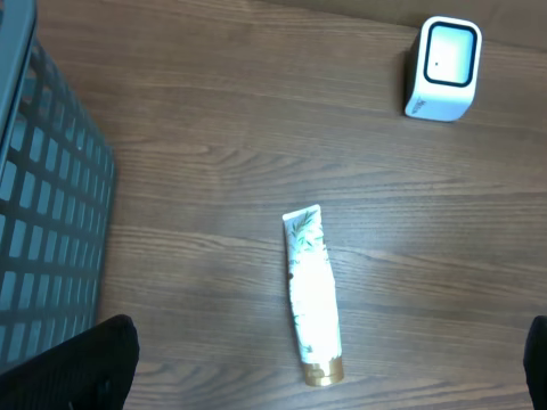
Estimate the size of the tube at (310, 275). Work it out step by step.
Real size ≈ 21.1 cm
Endpoints: (303, 210), (322, 385)
Size in pixels = √((322 − 303)² + (385 − 210)²) = 176 px
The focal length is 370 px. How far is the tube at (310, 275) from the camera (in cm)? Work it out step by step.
Depth = focal length × real size / size in pixels = 370 × 21.1 / 176 = 44.4 cm
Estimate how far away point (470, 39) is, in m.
0.513
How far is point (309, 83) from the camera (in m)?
0.559
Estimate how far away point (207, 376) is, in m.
0.453
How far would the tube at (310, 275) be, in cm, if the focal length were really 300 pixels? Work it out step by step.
Depth = focal length × real size / size in pixels = 300 × 21.1 / 176 = 36.0 cm
